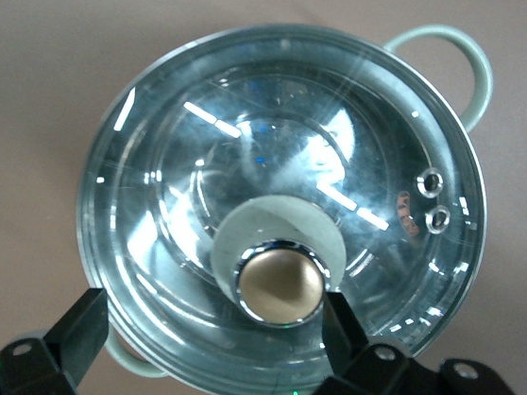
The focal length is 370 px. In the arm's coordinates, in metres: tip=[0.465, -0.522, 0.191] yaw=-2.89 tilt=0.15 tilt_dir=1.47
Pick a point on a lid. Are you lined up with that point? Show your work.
Lid: at (399, 165)
Spot straight below the gripper: (219, 292)
Gap right in the image ≈ 0.109 m
Gap up in the image ≈ 0.046 m
Image right, in the arm's axes = (cos(yaw), sin(yaw)) = (cos(-2.89), sin(-2.89)) = (-0.969, -0.249)
Image up, in the arm's axes = (-sin(yaw), cos(yaw)) = (0.249, -0.969)
Move = gap right × image right + gap up × image up = 0.109 × (-0.969, -0.249) + 0.046 × (0.249, -0.969) = (-0.094, -0.072) m
Goal = tip + move = (0.465, -0.522) + (-0.094, -0.072) = (0.371, -0.594) m
Distance to move = √((-0.094)² + (-0.072)²) = 0.118 m
Lined up (within 0.02 m)? 0.118 ≥ 0.02, so no
